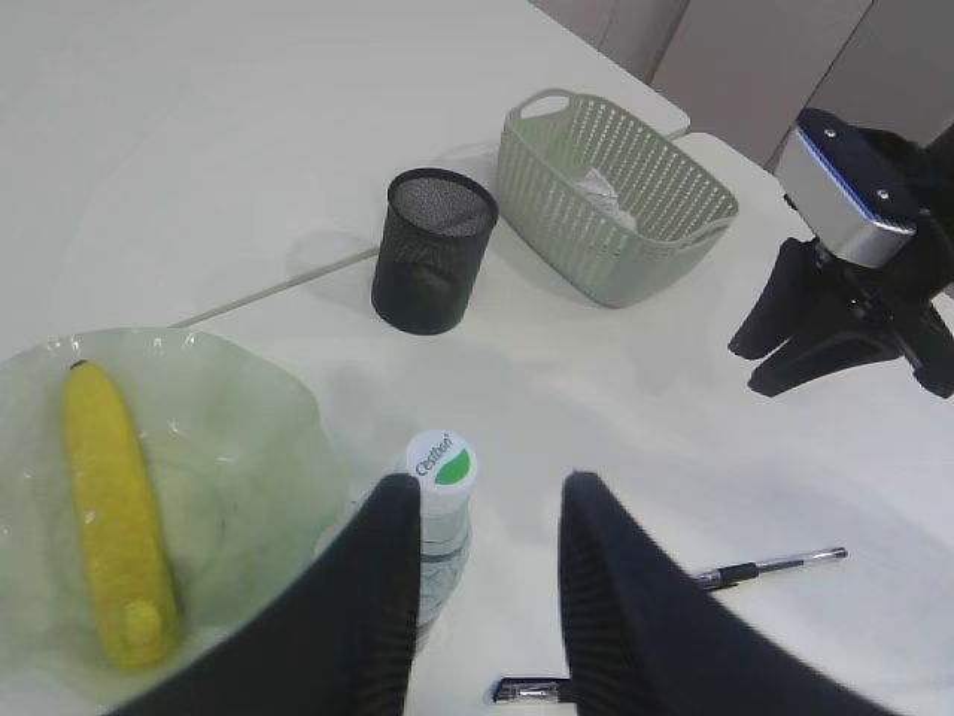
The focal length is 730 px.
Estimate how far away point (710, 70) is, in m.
2.044
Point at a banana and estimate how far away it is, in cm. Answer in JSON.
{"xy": [112, 515], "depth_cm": 38.2}
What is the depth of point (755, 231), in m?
0.818
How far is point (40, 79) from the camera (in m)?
0.685
